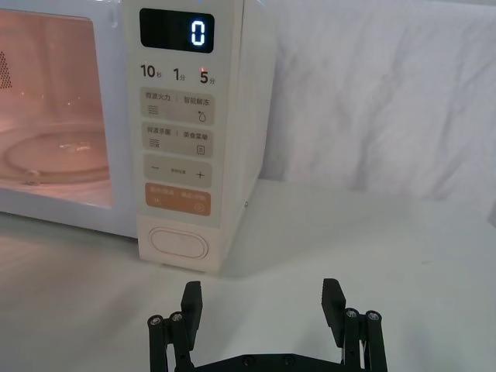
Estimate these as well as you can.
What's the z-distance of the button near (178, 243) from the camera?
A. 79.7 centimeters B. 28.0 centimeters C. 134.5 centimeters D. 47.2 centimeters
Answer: B
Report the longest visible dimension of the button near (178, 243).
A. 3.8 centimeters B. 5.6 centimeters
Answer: B
